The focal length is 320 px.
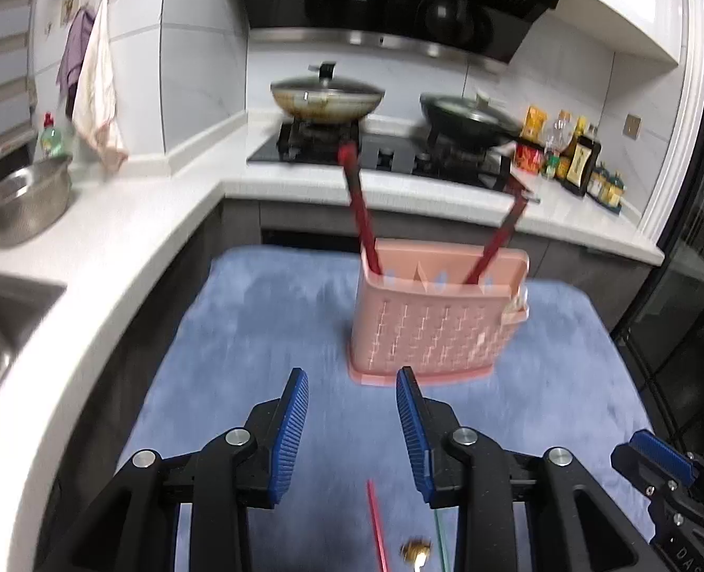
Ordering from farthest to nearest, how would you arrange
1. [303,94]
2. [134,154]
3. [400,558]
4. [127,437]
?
[303,94]
[134,154]
[127,437]
[400,558]

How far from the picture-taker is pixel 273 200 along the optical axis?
26.35 inches

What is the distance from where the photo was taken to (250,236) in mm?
728

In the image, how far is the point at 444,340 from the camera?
0.312 metres

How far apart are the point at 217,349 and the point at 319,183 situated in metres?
0.405

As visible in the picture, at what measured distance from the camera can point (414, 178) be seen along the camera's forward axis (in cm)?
71.7

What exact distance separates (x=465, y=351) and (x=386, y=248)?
0.455 ft

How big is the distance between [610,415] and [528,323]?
0.202 meters

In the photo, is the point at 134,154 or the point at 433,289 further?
the point at 134,154

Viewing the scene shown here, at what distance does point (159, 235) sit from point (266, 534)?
0.434 meters

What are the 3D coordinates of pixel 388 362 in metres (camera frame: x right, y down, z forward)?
(0.039, 0.081, 0.334)

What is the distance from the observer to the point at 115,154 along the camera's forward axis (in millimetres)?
544

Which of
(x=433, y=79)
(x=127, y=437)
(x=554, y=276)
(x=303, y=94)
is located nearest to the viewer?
(x=127, y=437)

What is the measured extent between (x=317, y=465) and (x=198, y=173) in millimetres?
640

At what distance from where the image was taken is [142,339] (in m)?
0.396

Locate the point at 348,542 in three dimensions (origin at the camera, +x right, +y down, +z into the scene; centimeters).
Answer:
(-0.3, 22.4, 21.8)

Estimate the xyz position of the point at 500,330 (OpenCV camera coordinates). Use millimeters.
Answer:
(159, 47, 318)

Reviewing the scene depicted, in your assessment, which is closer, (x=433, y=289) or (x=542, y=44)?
(x=433, y=289)

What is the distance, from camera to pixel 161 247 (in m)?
0.417

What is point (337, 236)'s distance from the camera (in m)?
0.728

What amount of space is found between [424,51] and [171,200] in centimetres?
91.3

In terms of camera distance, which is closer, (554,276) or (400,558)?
(400,558)

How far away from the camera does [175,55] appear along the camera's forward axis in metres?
0.499
